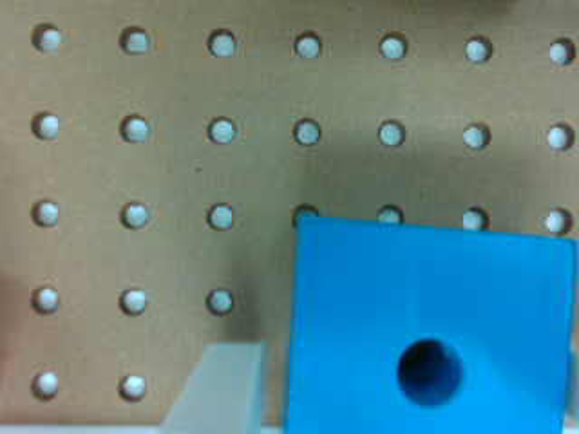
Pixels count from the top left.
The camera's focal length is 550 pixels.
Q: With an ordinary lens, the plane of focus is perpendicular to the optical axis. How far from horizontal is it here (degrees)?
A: 2 deg
